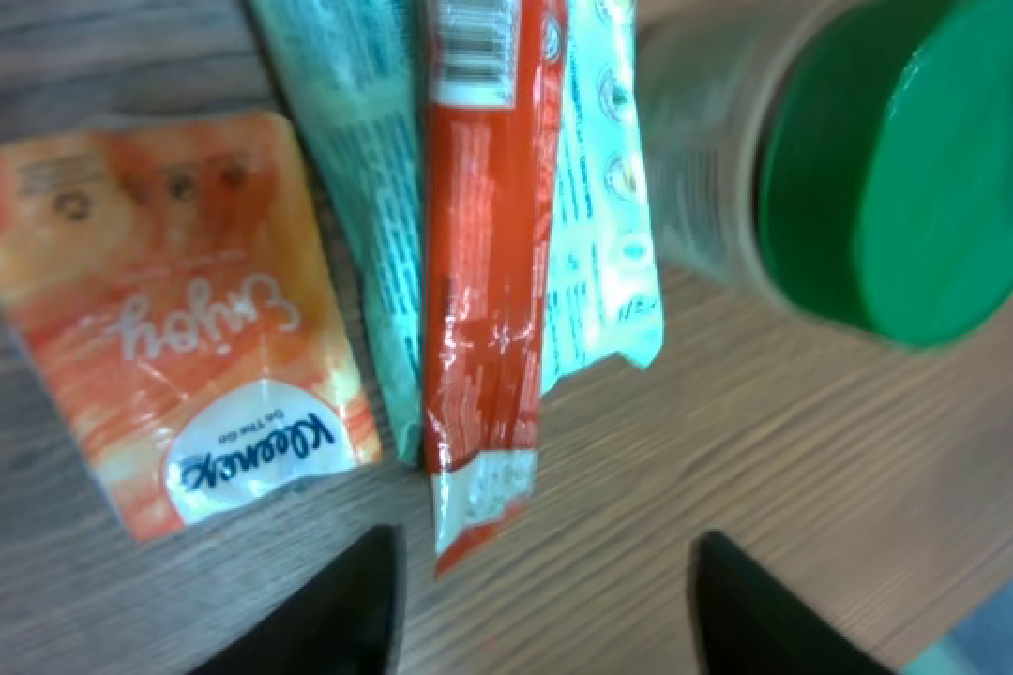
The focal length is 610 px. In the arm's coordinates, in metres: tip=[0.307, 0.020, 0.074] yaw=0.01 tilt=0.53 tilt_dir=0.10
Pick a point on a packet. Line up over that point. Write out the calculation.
Packet: at (137, 235)
Going straight down, the gripper lands at: (437, 415)
Offset right in the picture ~ -0.048 m
Offset up in the picture ~ 0.044 m
Picture right, in the arm's axes = (cos(yaw), sin(yaw)) = (cos(0.01), sin(0.01)) = (1.000, 0.010)
Picture up, in the arm's axes = (-sin(yaw), cos(yaw)) = (-0.010, 1.000)
Move = offset right * picture right + offset up * picture up = -0.048 * (1.000, 0.010) + 0.044 * (-0.010, 1.000) = (-0.048, 0.044) m
Target = tip + move = (0.307, 0.020) + (-0.048, 0.044) = (0.259, 0.064) m
Distance to move = sqrt((-0.048)**2 + 0.044**2) = 0.065 m
Lined up to begin with (within 0.02 m)? 0.065 >= 0.02, so no
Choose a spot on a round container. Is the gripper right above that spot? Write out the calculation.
Round container: at (863, 128)
Going straight down, the gripper lands at: (437, 415)
Offset right in the picture ~ 0.058 m
Offset up in the picture ~ 0.062 m
Picture right, in the arm's axes = (cos(yaw), sin(yaw)) = (cos(0.01), sin(0.01)) = (1.000, 0.010)
Picture up, in the arm's axes = (-sin(yaw), cos(yaw)) = (-0.010, 1.000)
Move = offset right * picture right + offset up * picture up = 0.058 * (1.000, 0.010) + 0.062 * (-0.010, 1.000) = (0.057, 0.063) m
Target = tip + move = (0.307, 0.020) + (0.057, 0.063) = (0.364, 0.083) m
Distance to move = sqrt(0.057**2 + 0.063**2) = 0.085 m
Lined up (within 0.02 m)? 0.085 >= 0.02, so no
